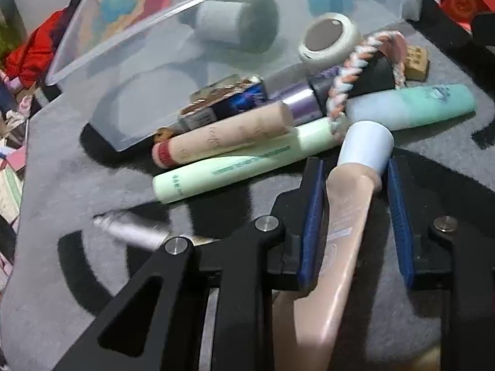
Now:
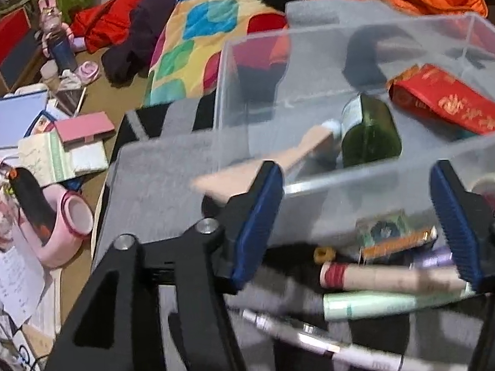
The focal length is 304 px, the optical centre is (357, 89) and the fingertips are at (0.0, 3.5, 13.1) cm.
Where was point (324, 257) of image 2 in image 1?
[161, 138]
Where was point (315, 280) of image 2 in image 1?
[153, 163]
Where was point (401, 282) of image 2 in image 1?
[214, 132]
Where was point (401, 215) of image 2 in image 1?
[233, 78]
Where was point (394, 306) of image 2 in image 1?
[221, 168]
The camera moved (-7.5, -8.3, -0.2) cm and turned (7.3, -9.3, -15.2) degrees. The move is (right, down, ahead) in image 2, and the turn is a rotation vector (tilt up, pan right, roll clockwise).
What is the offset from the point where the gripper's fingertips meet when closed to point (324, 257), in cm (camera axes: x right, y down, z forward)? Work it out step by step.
Match in image 1: (161, 138)
Lens distortion: too large to triangulate
Estimated depth ≈ 16.5 cm
Right of the camera ≈ -2.0 cm
Down from the camera ≈ 10.3 cm
Offset = (right, down, depth) − fingertips = (-2.0, 10.3, 16.5) − (0.0, 3.5, 13.1) = (-2.0, 6.8, 3.4) cm
Is that point where the fingertips would close? no
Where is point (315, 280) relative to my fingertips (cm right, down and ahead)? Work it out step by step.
Match in image 1: (153, 163)
Lens distortion: too large to triangulate
Estimated depth ≈ 16.0 cm
Right of the camera ≈ -2.6 cm
Down from the camera ≈ 11.9 cm
Offset = (right, down, depth) − fingertips = (-2.6, 11.9, 16.0) − (0.0, 3.5, 13.1) = (-2.6, 8.4, 2.9) cm
Is that point where the fingertips would close? no
